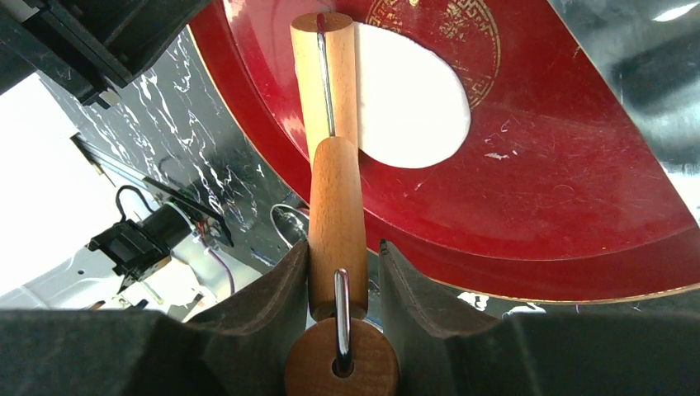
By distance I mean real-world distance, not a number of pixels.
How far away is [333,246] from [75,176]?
0.79 m

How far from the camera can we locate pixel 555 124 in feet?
0.52

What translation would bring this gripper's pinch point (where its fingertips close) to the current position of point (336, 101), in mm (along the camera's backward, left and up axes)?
(-38, 0, 70)

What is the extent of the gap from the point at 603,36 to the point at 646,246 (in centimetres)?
10.9

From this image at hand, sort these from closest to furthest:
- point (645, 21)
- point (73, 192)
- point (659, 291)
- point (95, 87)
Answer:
1. point (645, 21)
2. point (659, 291)
3. point (95, 87)
4. point (73, 192)

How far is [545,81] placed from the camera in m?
0.15

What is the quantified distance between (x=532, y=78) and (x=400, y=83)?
0.06 m

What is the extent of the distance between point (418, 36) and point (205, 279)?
847mm

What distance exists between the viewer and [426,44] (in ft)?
0.56

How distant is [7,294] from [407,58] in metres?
0.48

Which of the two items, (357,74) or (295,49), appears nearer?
(295,49)

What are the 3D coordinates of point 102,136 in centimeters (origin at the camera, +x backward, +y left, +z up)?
(-58.3, 40.8, 10.7)

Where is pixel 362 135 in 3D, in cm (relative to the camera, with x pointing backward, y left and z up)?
(-23.2, -0.8, 4.3)

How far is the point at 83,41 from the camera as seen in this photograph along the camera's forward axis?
0.17 meters

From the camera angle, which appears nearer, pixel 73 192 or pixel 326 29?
pixel 326 29

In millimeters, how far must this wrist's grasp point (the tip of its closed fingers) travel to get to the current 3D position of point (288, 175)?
140

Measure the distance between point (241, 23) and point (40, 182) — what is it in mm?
668

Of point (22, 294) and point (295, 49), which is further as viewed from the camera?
point (22, 294)

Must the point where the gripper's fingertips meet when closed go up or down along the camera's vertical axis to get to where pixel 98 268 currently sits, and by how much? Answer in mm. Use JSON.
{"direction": "down", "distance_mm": 67}

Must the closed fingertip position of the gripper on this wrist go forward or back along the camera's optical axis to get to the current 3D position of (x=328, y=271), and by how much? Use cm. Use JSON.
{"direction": "back", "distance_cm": 4.4}

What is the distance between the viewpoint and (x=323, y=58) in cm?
17.2

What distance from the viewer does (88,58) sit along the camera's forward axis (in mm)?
173

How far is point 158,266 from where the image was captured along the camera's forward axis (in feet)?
1.73

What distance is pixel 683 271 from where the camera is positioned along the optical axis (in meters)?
0.15

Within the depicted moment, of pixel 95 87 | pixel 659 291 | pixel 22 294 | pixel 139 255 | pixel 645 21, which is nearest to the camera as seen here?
pixel 645 21

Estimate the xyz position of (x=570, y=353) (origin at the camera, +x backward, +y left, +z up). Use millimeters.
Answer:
(-32, -20, -14)

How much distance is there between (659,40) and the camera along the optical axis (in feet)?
0.36
